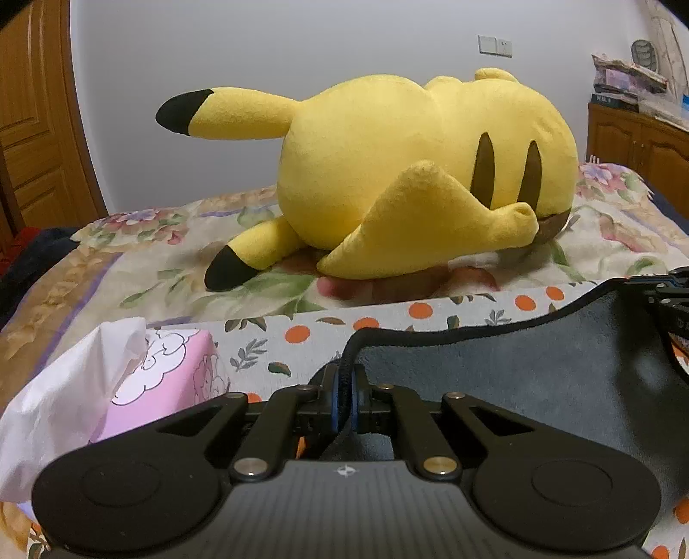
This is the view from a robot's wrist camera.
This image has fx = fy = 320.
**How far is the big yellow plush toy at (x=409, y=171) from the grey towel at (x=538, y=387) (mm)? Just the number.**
177

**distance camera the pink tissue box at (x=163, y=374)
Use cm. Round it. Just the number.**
15

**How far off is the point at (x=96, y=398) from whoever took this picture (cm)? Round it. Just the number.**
12

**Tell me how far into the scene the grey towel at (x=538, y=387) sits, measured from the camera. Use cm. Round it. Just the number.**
18

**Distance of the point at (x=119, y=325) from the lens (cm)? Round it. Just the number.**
15

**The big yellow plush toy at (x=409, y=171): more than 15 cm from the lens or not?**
yes

